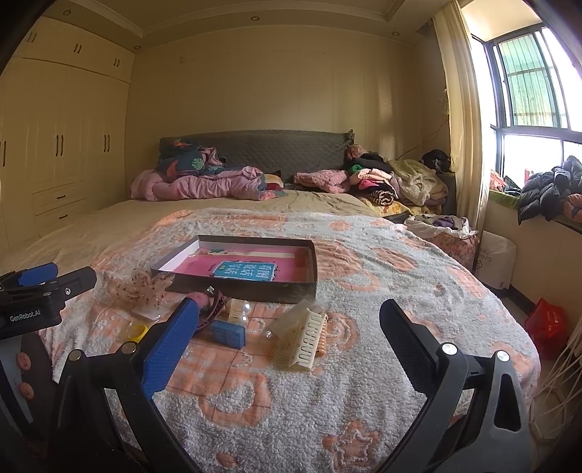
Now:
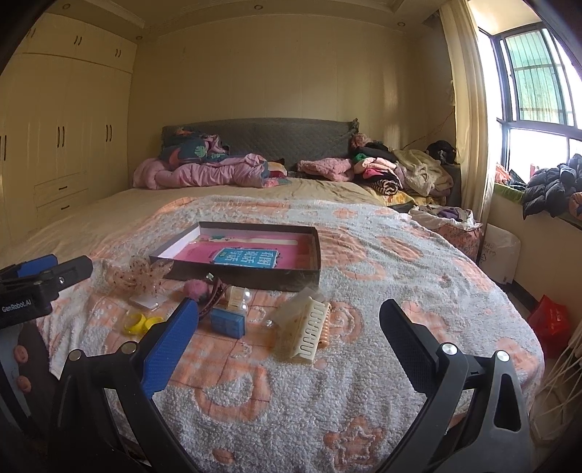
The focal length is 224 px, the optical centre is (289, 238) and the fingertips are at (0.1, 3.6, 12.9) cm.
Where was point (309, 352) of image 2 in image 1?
[307, 360]
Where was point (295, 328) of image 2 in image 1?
[294, 338]
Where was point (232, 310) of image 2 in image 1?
[233, 322]
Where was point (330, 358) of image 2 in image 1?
[327, 366]
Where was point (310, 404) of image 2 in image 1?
[308, 409]
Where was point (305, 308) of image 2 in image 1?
[302, 319]
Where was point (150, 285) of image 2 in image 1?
[152, 298]
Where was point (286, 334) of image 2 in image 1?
[284, 344]
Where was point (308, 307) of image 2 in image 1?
[306, 318]
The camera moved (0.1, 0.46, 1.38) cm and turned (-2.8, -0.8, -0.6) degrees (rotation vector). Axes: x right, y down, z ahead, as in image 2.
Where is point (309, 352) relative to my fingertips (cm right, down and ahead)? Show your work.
In image 1: (307, 360)
Lens distortion: too large to triangulate
Depth by eye ≈ 22.3 cm
Right of the camera ≈ 2.2 cm
Down from the camera ≈ 12.4 cm
From the fingertips = (right, down, depth) - fingertips = (2.2, 12.4, 22.3) - (0.1, 3.6, 12.9) = (2.1, 8.8, 9.4) cm
Would the fingertips close on that exact spot? no
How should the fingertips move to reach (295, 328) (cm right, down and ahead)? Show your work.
In image 1: (294, 338)
Lens distortion: small
With the camera's turn undone = (294, 338) rotated by (2.8, 0.8, 0.6) degrees = (296, 325)
Disparity in y = 325 - 328 = -3 px, too small to triangulate
Depth by eye ≈ 25.3 cm
Right of the camera ≈ 0.8 cm
Down from the camera ≈ 10.7 cm
From the fingertips = (right, down, depth) - fingertips = (0.8, 10.7, 25.3) - (0.1, 3.6, 12.9) = (0.7, 7.1, 12.4) cm
Would the fingertips close on that exact spot? no
